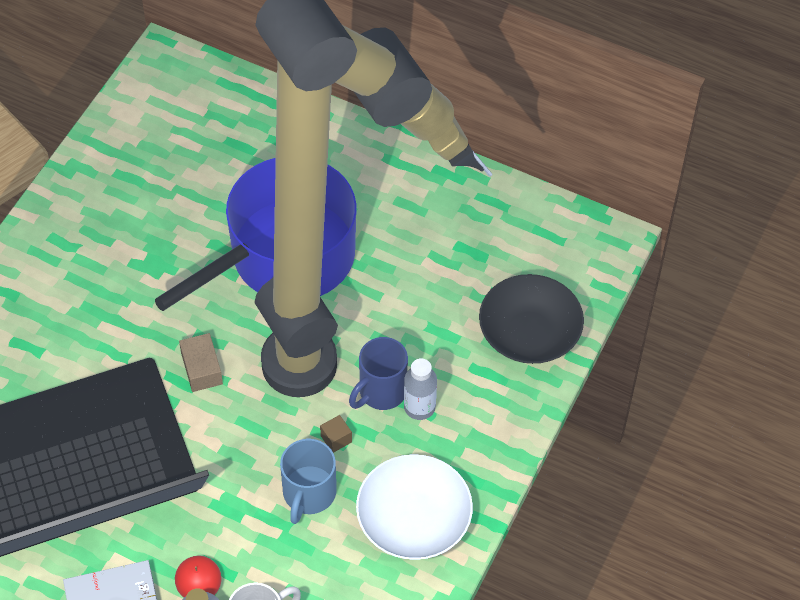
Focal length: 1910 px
The laptop at 89,455 is at a depth of 9 ft.
Along the camera's viewing axis, pixel 323,47 is 7 ft out.
The estimated distance from the mug at 381,374 to pixel 480,5 is 2 ft.
Going straight from the bowl at 531,318 to the laptop at 89,455 covers 2 ft.
The camera is separated from the bowl at 531,318 by 10 ft.
